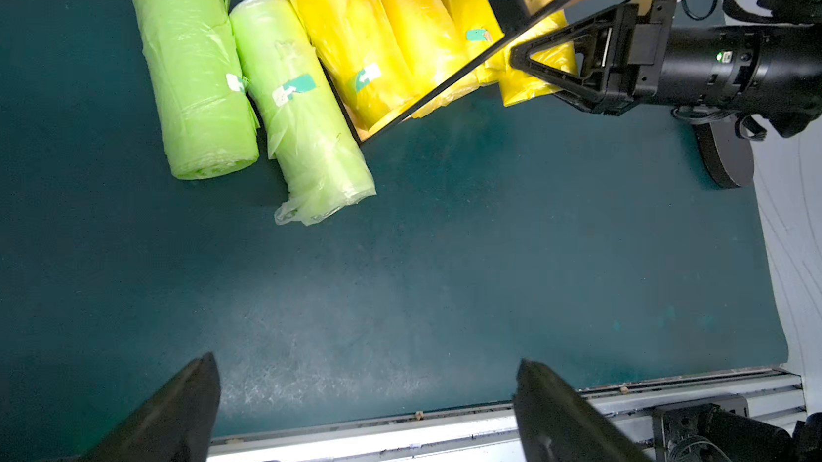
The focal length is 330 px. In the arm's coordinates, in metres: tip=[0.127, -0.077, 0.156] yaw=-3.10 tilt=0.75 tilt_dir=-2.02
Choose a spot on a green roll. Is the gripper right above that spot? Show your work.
Green roll: pixel (207, 115)
Where the gripper would land: (280, 307)
Error right in the picture ~ -0.054 m
Error up in the picture ~ 0.106 m
Picture right, in the arm's axes = (cos(yaw), sin(yaw)) = (cos(-3.10), sin(-3.10)) = (-0.999, -0.042)
Picture up, in the arm's axes = (-sin(yaw), cos(yaw)) = (0.042, -0.999)
Move = error right * picture right + error up * picture up = -0.054 * (-0.999, -0.042) + 0.106 * (0.042, -0.999) = (0.058, -0.104) m
Goal = tip + move = (0.127, -0.077) + (0.058, -0.104) = (0.185, -0.181) m
Distance to move = sqrt(0.058**2 + (-0.104)**2) = 0.119 m
Lined up (within 0.02 m)? 0.119 >= 0.02, so no
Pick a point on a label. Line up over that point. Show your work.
Label: pixel (302, 84)
Where the gripper would land: (280, 307)
Error right in the picture ~ 0.000 m
Error up in the picture ~ 0.134 m
Picture right, in the arm's axes = (cos(yaw), sin(yaw)) = (cos(-3.10), sin(-3.10)) = (-0.999, -0.042)
Picture up, in the arm's axes = (-sin(yaw), cos(yaw)) = (0.042, -0.999)
Move = error right * picture right + error up * picture up = 0.000 * (-0.999, -0.042) + 0.134 * (0.042, -0.999) = (0.006, -0.134) m
Goal = tip + move = (0.127, -0.077) + (0.006, -0.134) = (0.133, -0.211) m
Distance to move = sqrt(0.006**2 + (-0.134)**2) = 0.134 m
Lined up to begin with (within 0.02 m)? 0.134 >= 0.02, so no
